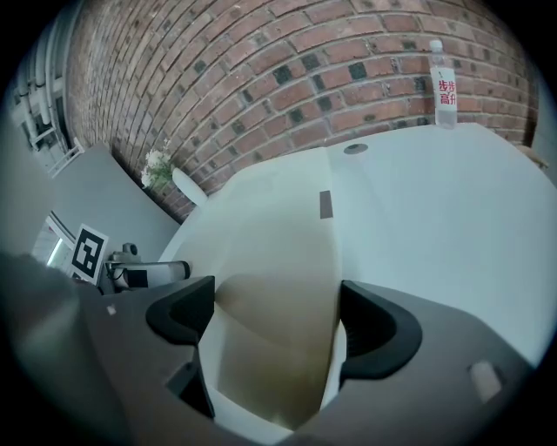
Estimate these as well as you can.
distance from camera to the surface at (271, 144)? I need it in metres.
The depth is 0.388 metres.
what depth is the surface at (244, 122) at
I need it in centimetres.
It's roughly 34.4 centimetres from the lens.
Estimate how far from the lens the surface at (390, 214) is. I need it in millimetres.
That's 144 millimetres.
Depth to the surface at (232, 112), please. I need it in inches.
12.7 inches, roughly.
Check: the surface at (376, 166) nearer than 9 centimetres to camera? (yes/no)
no
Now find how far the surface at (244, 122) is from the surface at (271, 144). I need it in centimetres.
Roughly 10.6 centimetres.
